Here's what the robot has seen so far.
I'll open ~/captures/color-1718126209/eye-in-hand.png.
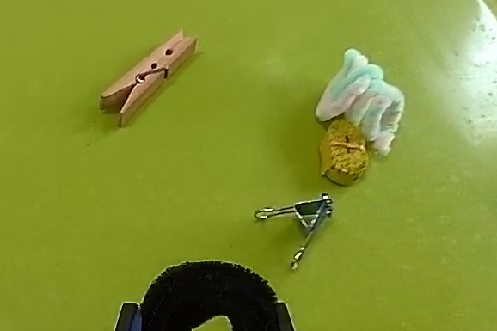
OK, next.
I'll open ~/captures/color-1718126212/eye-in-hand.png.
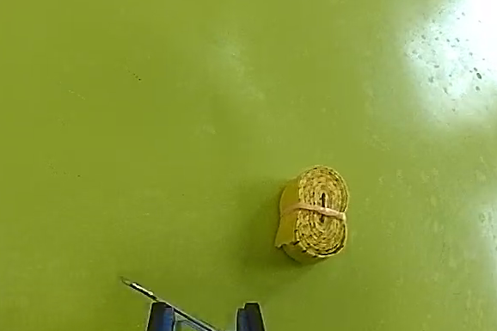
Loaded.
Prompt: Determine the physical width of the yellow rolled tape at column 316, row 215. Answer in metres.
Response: ~0.022m

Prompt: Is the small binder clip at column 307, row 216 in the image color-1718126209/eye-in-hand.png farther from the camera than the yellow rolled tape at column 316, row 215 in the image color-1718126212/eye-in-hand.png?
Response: Yep

